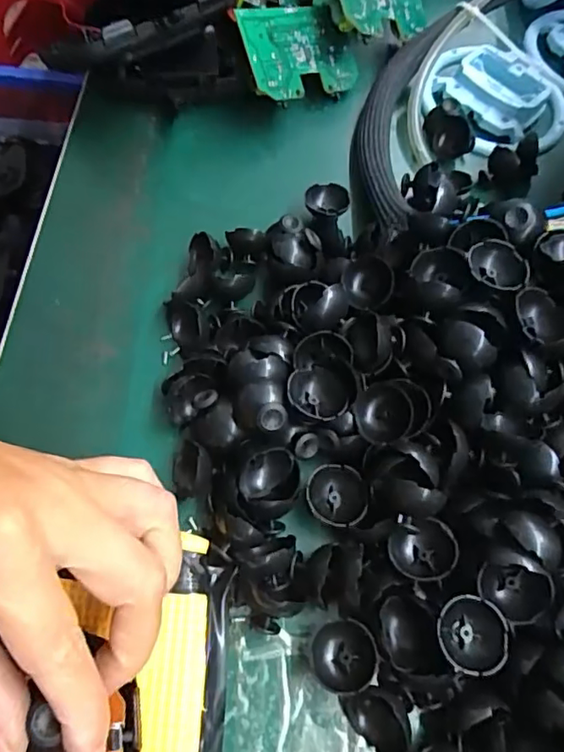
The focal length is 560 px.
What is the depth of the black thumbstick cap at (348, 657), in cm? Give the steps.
Opposite edges: (342, 619), (342, 696)
Physical span ≈ 3.2 cm
Span in pixels = 696 − 619 = 77 px
Distance = focal length × physical span ÷ span in pixels = 560 × 3.2 ÷ 77 = 23.3 cm
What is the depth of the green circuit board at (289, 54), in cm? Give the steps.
Opposite edges: (245, 54), (354, 54)
Physical span ≈ 7.0 cm
Span in pixels = 354 − 245 = 109 px
Distance = focal length × physical span ÷ span in pixels = 560 × 7.0 ÷ 109 = 36.0 cm
